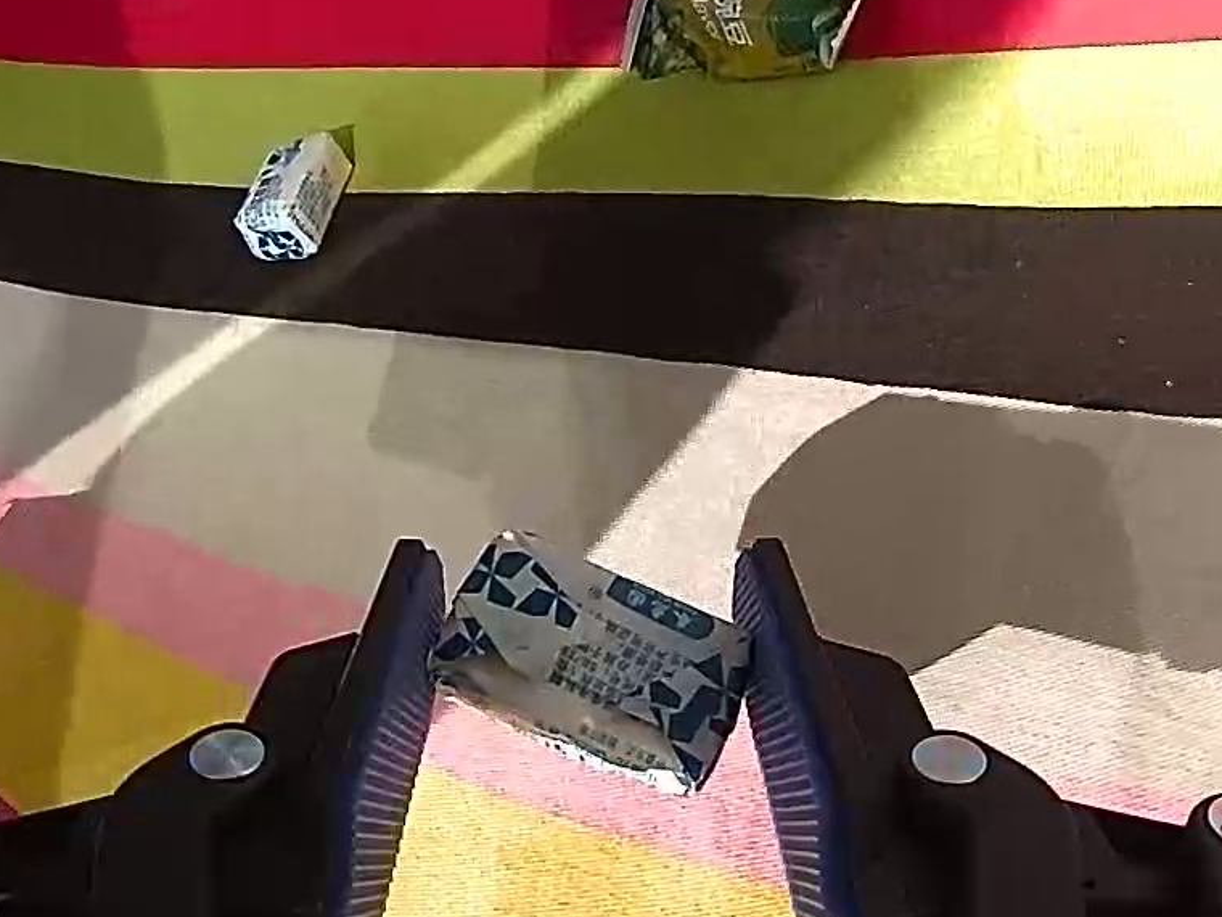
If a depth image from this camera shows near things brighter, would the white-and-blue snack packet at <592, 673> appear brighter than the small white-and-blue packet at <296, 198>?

yes

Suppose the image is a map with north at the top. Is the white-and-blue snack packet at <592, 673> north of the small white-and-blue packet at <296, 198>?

no

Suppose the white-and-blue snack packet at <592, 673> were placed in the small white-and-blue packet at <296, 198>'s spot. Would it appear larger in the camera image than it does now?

no

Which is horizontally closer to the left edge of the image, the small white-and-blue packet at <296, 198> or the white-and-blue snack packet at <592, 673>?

the small white-and-blue packet

